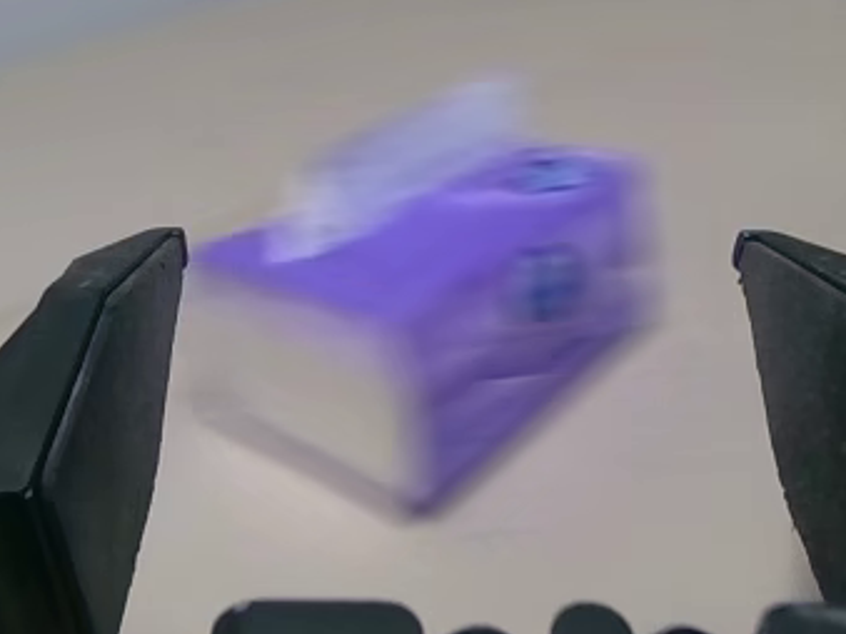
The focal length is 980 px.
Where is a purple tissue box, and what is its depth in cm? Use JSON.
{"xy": [388, 358], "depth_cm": 25.1}
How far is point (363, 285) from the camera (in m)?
0.27
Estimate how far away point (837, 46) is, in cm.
58.4
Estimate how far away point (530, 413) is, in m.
0.29
